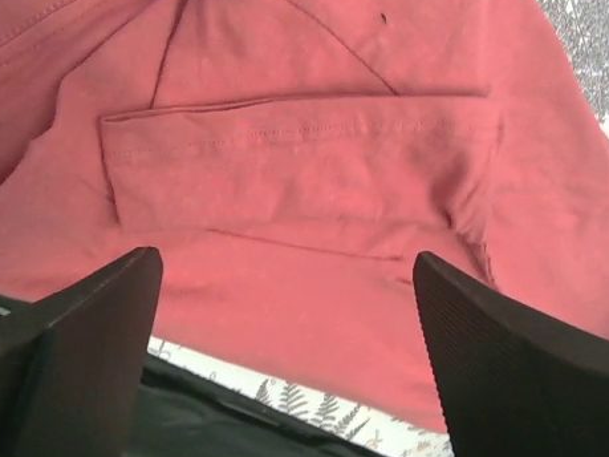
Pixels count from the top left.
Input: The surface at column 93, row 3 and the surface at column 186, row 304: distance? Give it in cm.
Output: 15.0 centimetres
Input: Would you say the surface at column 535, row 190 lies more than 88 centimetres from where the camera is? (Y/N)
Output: N
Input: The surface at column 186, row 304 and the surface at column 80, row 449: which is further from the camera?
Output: the surface at column 186, row 304
